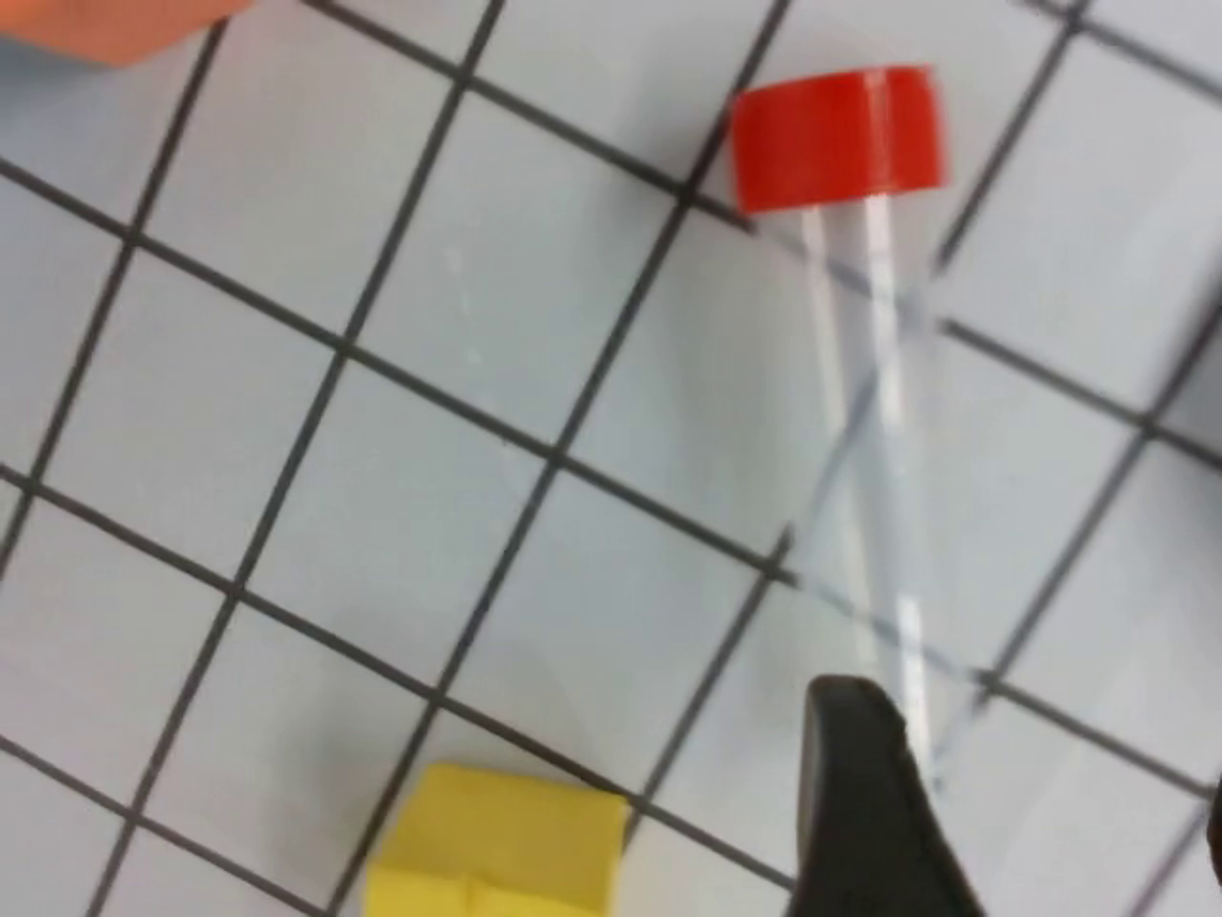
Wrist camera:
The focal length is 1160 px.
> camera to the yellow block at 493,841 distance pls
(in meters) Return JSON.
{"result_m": 0.186}
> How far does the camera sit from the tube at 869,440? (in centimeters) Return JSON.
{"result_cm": 18.7}
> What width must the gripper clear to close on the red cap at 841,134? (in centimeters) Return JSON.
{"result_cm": 1.8}
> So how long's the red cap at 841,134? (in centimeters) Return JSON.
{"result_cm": 3.1}
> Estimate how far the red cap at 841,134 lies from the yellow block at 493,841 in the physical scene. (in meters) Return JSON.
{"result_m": 0.120}
